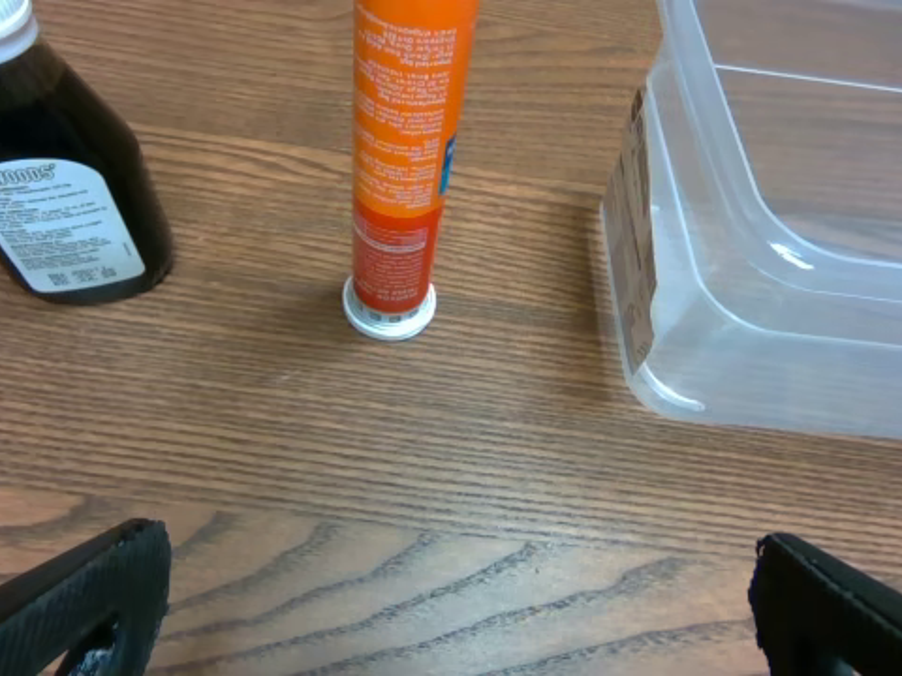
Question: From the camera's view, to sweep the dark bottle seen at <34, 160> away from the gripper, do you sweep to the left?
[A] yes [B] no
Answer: [A]

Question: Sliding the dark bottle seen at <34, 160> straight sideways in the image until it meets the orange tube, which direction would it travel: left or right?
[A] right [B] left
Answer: [A]

